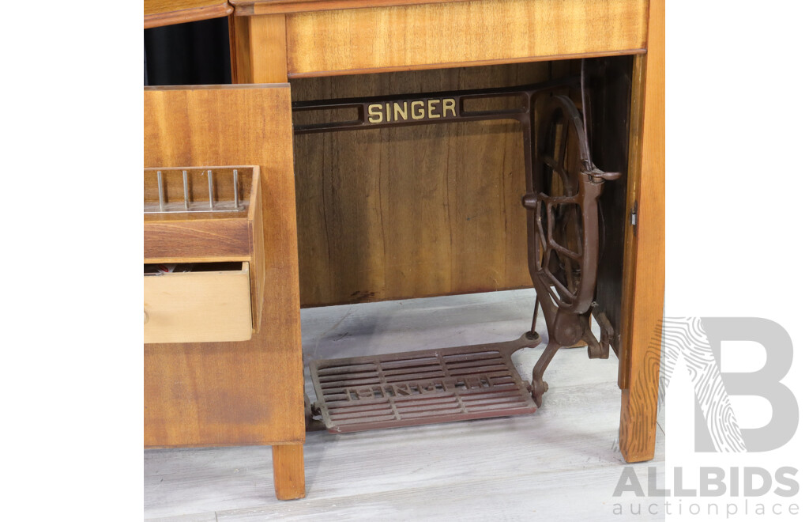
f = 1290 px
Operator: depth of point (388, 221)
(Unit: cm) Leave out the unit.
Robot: 247.2
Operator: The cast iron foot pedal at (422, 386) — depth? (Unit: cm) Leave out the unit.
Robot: 227.8
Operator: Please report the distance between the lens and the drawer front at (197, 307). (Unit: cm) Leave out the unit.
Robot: 160.8
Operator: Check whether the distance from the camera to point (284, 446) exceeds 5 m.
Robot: nope
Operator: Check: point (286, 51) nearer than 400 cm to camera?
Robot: yep
